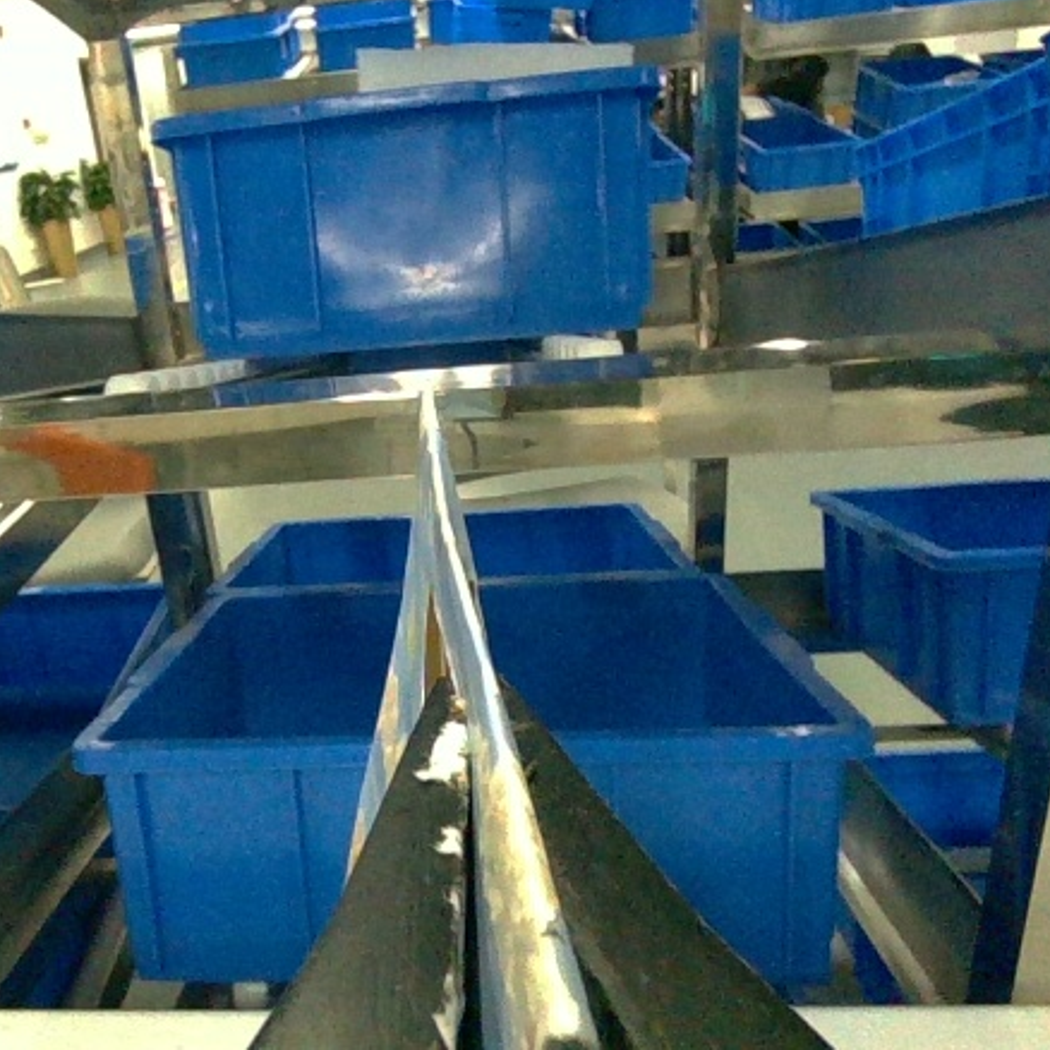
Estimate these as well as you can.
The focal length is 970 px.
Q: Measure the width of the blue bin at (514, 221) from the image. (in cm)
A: about 17.0 centimetres
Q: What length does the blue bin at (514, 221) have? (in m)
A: about 0.324 metres
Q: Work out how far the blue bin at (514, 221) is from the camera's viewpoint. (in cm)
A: about 66.6 centimetres
